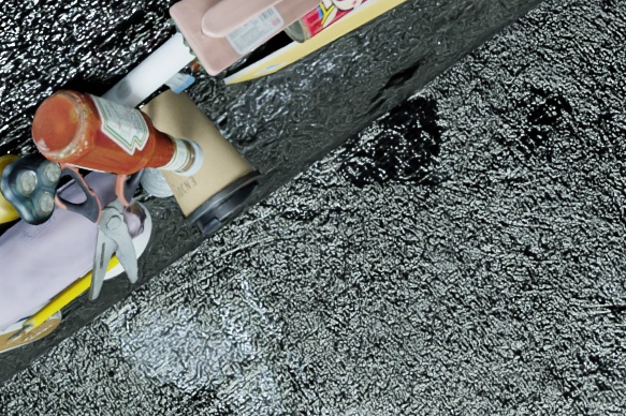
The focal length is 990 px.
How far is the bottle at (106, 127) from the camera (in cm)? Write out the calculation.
Opposite edges: (33, 120), (202, 158)
Real size parallel to the image plane ≈ 14.8 cm
Size in pixels = √((202 − 33)² + (158 − 120)²) = 173 px
Distance = focal length × real size / size in pixels = 990 × 14.8 / 173 = 84.7 cm
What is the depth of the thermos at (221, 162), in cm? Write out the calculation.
Opposite edges: (141, 107), (237, 212)
Real size parallel to the image plane ≈ 14.6 cm
Size in pixels = √((237 − 141)² + (212 − 107)²) = 142 px
Distance = focal length × real size / size in pixels = 990 × 14.6 / 142 = 101.8 cm
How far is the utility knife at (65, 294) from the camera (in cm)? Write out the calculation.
Opposite edges: (22, 330), (116, 258)
Real size parallel to the image plane ≈ 13.3 cm
Size in pixels = √((116 − 22)² + (330 − 258)²) = 118 px
Distance = focal length × real size / size in pixels = 990 × 13.3 / 118 = 111.6 cm
